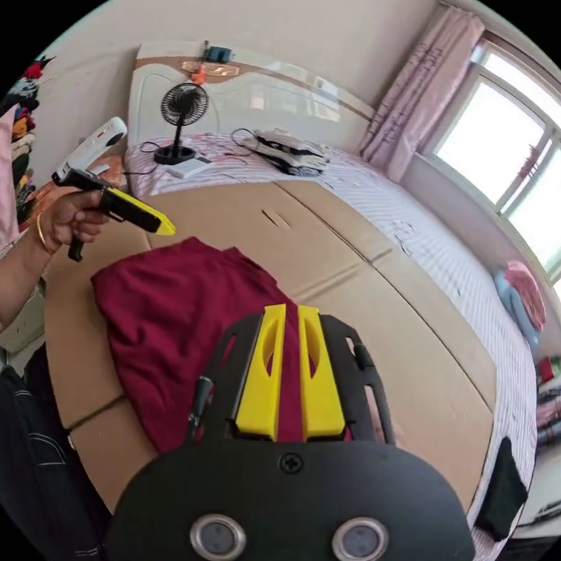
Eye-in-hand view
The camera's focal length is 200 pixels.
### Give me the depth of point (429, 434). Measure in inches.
About 10.8 in.

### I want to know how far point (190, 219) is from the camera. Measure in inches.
About 20.2 in.

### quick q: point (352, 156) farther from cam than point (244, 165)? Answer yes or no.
Yes.

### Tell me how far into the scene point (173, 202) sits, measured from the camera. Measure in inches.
About 21.6 in.

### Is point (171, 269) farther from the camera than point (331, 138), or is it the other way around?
Point (331, 138).

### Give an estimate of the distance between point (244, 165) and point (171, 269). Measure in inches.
About 30.5 in.

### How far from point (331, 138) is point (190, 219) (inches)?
About 74.3 in.

